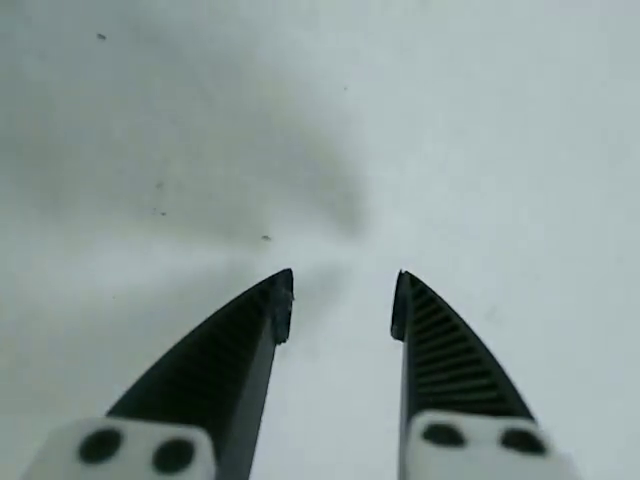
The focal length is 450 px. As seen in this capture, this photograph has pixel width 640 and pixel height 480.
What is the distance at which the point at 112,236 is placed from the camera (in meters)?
0.13

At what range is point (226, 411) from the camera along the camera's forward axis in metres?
0.09

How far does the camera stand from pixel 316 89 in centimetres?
13.0

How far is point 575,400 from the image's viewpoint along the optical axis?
0.20m

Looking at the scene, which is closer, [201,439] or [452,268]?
[201,439]

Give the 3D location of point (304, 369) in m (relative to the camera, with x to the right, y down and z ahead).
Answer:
(-0.009, 0.047, 0.163)

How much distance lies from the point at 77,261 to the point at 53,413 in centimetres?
5.6

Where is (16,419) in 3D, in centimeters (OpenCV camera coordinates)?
(-10.3, 5.9, 14.8)

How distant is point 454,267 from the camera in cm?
15.8

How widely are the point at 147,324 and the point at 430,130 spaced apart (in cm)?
10.9

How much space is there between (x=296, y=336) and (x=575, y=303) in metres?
0.11

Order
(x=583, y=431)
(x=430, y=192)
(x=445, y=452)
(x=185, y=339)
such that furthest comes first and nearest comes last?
(x=583, y=431), (x=430, y=192), (x=185, y=339), (x=445, y=452)

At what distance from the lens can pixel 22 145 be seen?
0.12 metres

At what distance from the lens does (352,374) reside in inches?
6.60

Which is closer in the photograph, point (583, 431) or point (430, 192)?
point (430, 192)

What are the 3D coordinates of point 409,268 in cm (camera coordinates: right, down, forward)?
(2.8, 1.0, 15.5)

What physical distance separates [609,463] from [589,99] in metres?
0.18

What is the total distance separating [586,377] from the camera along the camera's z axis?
191 millimetres

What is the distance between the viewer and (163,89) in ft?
0.40

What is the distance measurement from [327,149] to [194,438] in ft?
0.29

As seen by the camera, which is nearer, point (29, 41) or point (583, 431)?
point (29, 41)

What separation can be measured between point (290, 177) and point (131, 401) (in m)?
0.07

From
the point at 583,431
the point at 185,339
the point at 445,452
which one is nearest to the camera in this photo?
the point at 445,452
